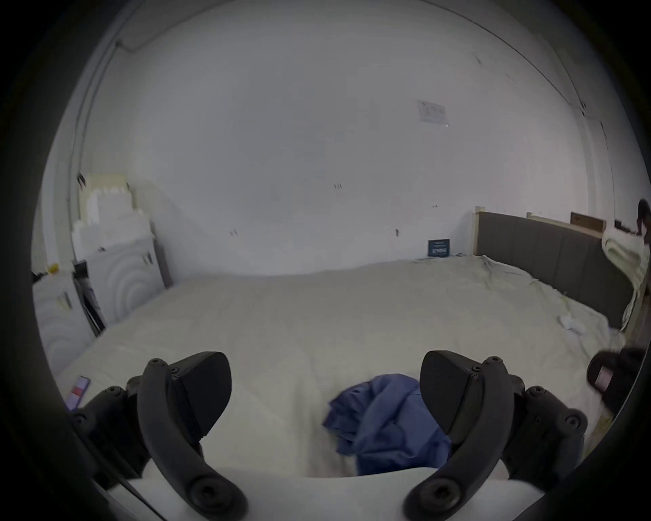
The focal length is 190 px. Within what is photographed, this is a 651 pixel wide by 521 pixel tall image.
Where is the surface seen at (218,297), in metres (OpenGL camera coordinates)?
(-0.491, -0.167, -0.782)

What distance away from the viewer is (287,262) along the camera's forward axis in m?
1.119

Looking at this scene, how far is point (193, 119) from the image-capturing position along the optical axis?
2.689ft

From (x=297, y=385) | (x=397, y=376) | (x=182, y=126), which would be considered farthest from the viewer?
(x=182, y=126)

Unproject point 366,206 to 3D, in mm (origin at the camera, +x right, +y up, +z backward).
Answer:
(228, 313, -1044)

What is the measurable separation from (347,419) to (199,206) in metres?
1.273

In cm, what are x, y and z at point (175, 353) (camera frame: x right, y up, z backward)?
(-44.7, -27.5, -41.4)

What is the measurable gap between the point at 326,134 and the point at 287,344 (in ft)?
3.381

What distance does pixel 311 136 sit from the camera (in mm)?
920

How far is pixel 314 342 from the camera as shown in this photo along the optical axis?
0.492 meters

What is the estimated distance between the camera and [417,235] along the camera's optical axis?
109.9 cm

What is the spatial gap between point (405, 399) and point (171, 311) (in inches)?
34.88

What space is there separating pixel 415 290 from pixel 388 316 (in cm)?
22.0

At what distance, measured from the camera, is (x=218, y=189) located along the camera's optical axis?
0.980m

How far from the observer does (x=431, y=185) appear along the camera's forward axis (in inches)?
39.85

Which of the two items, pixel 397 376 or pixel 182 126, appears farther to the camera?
pixel 182 126

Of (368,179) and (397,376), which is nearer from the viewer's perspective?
(397,376)

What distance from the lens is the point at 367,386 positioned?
0.985ft

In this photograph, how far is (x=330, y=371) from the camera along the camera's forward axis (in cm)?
39.2

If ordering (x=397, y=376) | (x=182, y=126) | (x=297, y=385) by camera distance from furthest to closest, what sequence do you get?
1. (x=182, y=126)
2. (x=297, y=385)
3. (x=397, y=376)

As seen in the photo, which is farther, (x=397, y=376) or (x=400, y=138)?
(x=400, y=138)

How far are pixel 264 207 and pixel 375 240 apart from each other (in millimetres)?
666

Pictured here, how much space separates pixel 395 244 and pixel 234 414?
1109 millimetres
